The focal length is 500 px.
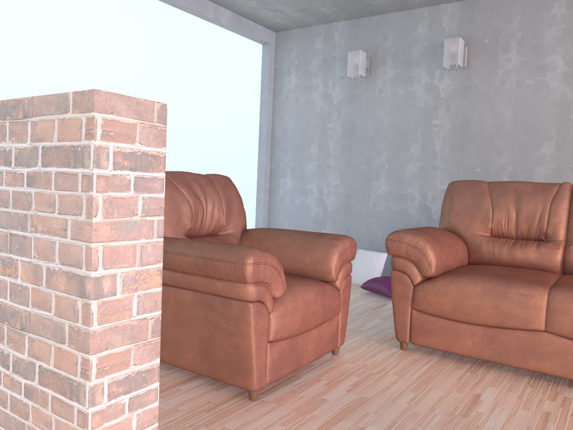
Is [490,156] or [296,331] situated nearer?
[296,331]

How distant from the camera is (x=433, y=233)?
2.89 meters

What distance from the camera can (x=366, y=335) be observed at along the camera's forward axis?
9.69ft

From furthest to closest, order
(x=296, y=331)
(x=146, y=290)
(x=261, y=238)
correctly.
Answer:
(x=261, y=238), (x=296, y=331), (x=146, y=290)

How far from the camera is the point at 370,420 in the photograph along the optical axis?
1872 millimetres

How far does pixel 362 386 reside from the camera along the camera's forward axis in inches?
86.3

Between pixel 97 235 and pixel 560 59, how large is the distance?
3.85 metres

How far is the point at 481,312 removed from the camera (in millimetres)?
2428

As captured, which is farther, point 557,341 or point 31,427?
point 557,341

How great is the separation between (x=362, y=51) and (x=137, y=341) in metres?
3.93

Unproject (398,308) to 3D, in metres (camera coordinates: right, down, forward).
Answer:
(0.61, 0.51, 2.69)

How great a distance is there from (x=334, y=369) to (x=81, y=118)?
1754 millimetres

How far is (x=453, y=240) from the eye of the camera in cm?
299

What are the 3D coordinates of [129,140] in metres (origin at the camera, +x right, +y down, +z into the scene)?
(-0.36, -0.17, 1.13)

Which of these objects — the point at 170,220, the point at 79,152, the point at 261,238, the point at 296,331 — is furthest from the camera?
the point at 261,238

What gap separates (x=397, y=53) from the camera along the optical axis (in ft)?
14.7

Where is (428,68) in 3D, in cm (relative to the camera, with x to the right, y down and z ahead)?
(124, -127, 432)

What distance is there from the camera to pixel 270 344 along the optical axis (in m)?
2.03

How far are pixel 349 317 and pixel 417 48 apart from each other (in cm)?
249

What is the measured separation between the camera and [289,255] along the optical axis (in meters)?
2.57

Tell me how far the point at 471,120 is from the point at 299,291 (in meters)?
2.69

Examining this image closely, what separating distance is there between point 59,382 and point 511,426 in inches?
63.5

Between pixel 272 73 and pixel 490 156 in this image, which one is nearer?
pixel 490 156
